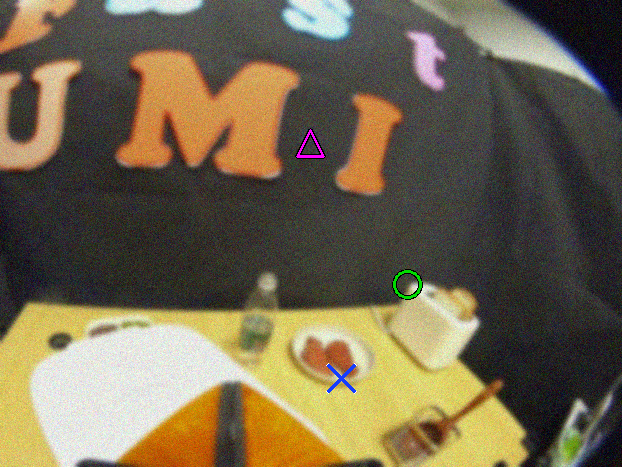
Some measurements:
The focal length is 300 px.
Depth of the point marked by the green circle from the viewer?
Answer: 36.7 inches.
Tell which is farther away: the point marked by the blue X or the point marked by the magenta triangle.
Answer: The point marked by the magenta triangle.
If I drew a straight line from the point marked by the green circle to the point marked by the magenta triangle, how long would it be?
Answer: 23.8 inches.
